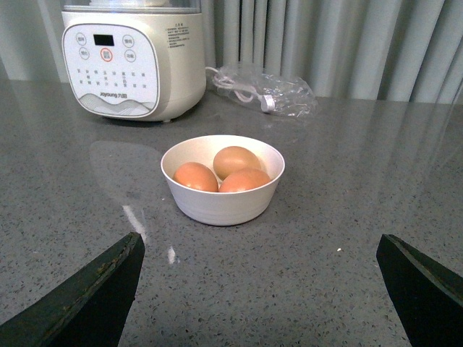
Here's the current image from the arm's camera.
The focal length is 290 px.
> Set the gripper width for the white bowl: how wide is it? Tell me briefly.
The white bowl: about 0.097 metres.
